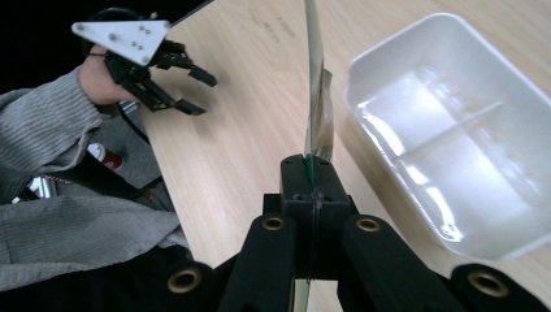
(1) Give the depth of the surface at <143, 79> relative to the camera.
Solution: 36.8 cm
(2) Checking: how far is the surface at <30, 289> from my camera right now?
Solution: 34.1 cm
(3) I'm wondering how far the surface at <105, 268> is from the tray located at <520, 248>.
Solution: 49.4 cm
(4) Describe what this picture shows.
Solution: A black gripper holds a thin, shiny item over a light wooden table with a white plastic container on it, while a person in a grey knit sleeve wears a black mechanical device on their hand.
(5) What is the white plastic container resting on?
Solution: The white plastic container is resting on a light wooden table.
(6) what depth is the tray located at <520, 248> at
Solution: 23.0 cm
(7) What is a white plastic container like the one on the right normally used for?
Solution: Holding or storing things
